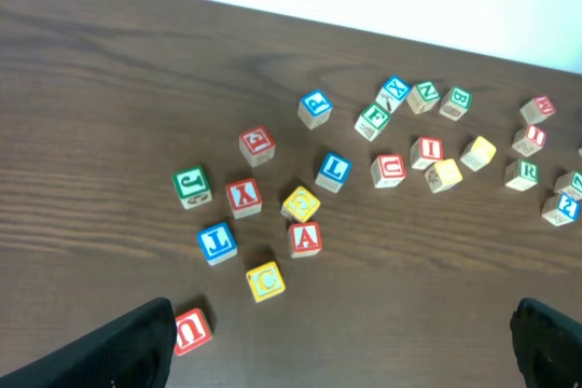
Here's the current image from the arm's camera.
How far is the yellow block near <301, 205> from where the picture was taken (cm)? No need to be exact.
37 cm

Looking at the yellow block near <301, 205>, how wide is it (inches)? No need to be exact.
1 in

